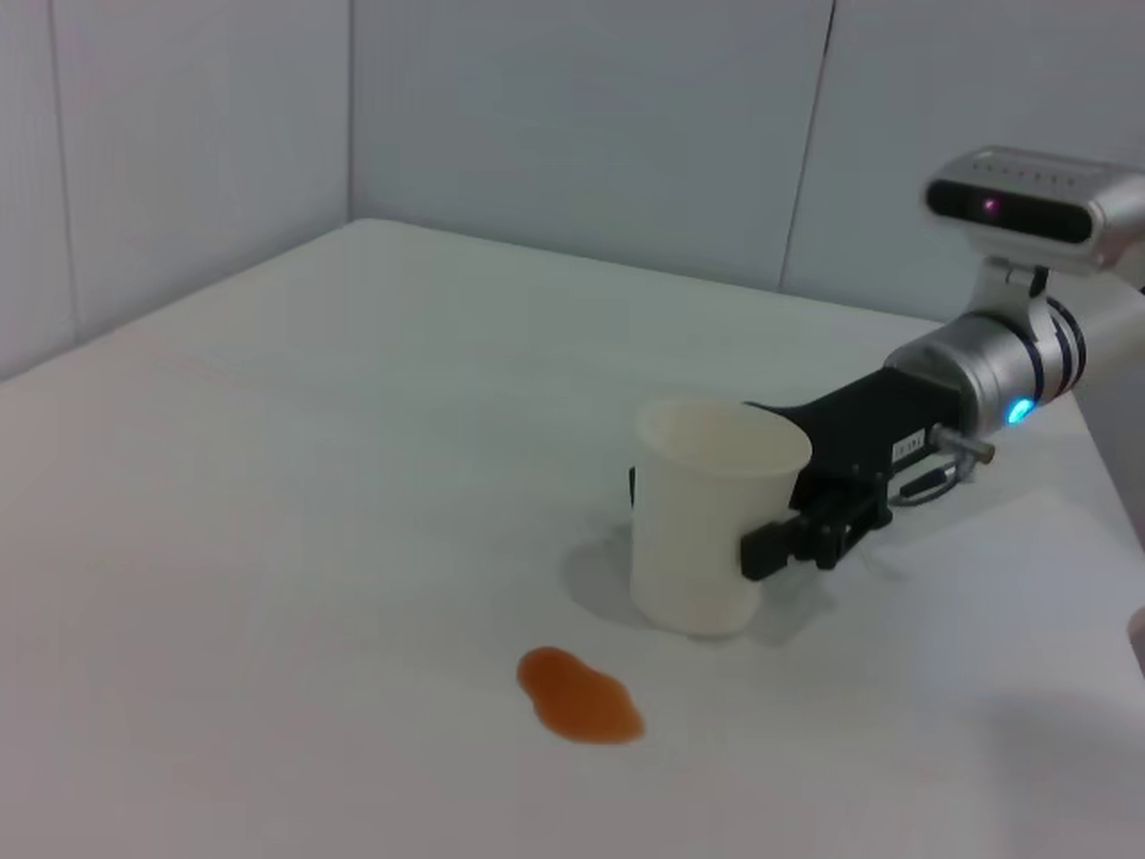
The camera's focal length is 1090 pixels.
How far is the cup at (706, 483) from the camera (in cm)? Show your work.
True span ≈ 10.0 cm
Edge pixels: (660, 624), (734, 402)
Span in pixels = √((734 − 660)² + (624 − 402)²) = 234 px
Distance = focal length × true span / span in pixels = 1090 × 10.0 / 234 = 46.6 cm
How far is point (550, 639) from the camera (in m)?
0.431
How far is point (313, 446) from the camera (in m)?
0.553
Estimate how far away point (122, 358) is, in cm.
61.6
